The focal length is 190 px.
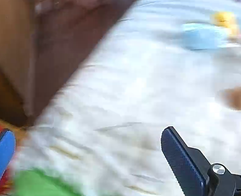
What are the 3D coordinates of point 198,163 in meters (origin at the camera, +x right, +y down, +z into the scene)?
(0.038, 0.032, 0.080)

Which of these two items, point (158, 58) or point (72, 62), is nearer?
point (158, 58)

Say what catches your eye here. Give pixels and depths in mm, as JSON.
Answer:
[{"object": "blue packet", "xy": [203, 38], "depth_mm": 252}, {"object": "white bedcover", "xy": [148, 96], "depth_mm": 229}]

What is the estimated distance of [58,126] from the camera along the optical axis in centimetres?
21.2

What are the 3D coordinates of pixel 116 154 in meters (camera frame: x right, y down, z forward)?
(-0.003, 0.059, 0.190)

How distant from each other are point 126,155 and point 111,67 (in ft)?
0.414

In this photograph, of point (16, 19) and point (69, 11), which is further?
point (69, 11)

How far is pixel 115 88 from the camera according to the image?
0.239 m

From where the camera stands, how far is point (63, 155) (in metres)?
0.190

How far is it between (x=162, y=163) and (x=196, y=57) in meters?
0.164

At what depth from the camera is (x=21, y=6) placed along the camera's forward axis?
90.7 cm

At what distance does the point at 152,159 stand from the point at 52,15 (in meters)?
1.486

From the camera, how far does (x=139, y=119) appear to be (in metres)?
0.212

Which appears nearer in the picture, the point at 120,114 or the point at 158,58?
the point at 120,114

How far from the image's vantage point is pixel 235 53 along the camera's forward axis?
0.264 meters

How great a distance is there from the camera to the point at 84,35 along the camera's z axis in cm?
114.3

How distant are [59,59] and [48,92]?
0.240 m

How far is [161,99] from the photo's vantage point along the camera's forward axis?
0.225m
